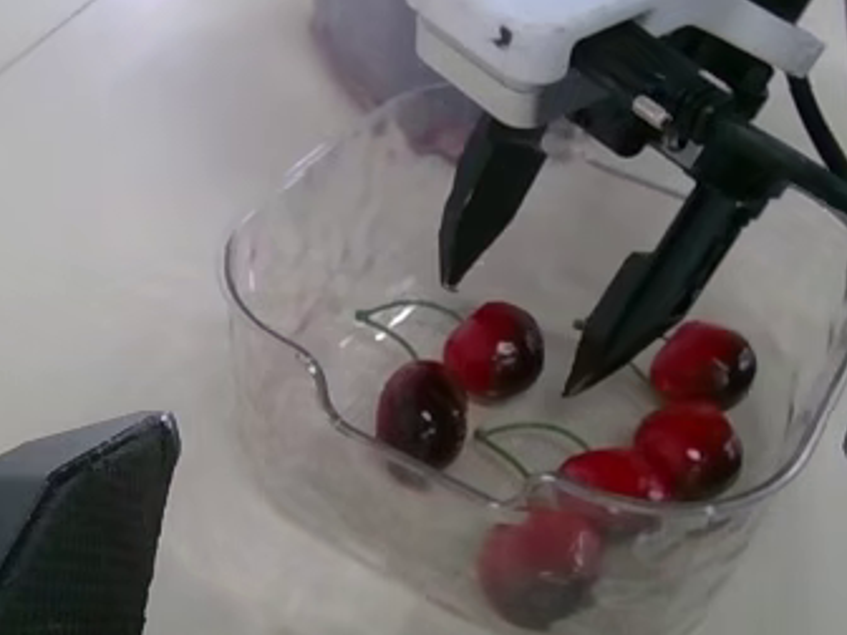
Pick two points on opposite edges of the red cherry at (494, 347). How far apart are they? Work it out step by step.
Actual size ≈ 2.9 cm
Opposite edges: (469, 315), (526, 388)
Size in the image = √((526 − 469)² + (388 − 315)²) = 93 px
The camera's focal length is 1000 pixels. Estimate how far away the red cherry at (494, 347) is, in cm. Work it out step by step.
Distance = focal length × actual size / size in the image = 1000 × 2.9 / 93 = 31.2 cm
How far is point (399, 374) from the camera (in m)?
0.288
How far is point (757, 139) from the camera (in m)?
0.213
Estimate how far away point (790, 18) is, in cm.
25.0
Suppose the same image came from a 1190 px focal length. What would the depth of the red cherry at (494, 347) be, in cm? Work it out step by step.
Distance = focal length × actual size / size in the image = 1190 × 2.9 / 93 = 37.1 cm
